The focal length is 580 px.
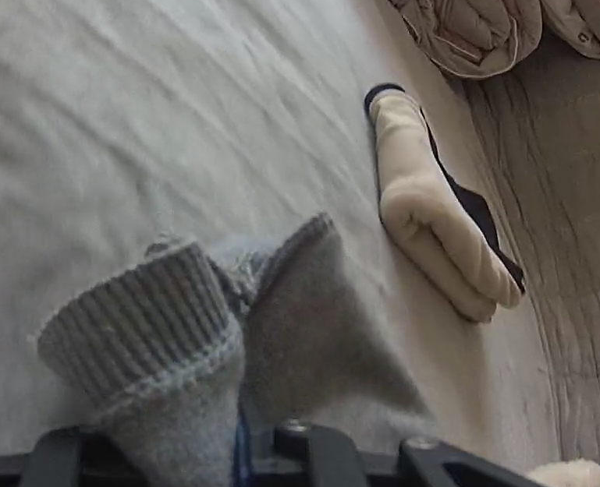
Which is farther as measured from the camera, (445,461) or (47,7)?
(47,7)

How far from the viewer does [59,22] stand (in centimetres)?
23.0

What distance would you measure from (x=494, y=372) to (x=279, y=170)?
378 mm

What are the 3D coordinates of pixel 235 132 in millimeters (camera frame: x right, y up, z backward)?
(-35, 63, -324)

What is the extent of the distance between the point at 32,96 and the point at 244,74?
7.32 inches

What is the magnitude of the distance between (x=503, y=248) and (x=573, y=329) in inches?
7.00

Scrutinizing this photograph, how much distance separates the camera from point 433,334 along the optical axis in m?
0.47

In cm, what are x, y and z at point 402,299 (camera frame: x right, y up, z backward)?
(8.0, -4.2, -44.3)

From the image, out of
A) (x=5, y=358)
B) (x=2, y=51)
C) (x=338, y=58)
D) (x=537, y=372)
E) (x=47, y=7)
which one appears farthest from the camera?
(x=537, y=372)

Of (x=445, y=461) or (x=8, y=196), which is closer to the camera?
(x=445, y=461)

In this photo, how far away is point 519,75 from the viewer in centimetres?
114.5

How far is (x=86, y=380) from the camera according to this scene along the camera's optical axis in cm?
10.8

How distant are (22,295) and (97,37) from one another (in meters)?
0.14

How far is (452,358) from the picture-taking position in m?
0.49

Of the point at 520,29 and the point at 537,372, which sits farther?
the point at 520,29

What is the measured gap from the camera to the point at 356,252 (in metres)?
0.40

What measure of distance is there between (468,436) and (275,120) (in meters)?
0.31

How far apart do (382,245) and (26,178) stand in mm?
308

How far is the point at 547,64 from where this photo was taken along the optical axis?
1.14 m

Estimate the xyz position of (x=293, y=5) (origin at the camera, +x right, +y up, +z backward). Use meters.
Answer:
(0.001, 0.219, -0.509)

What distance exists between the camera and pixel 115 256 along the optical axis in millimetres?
206

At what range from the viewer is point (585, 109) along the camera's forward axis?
1.04m

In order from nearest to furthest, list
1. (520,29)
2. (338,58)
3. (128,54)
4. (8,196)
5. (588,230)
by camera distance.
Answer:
(8,196) → (128,54) → (338,58) → (588,230) → (520,29)
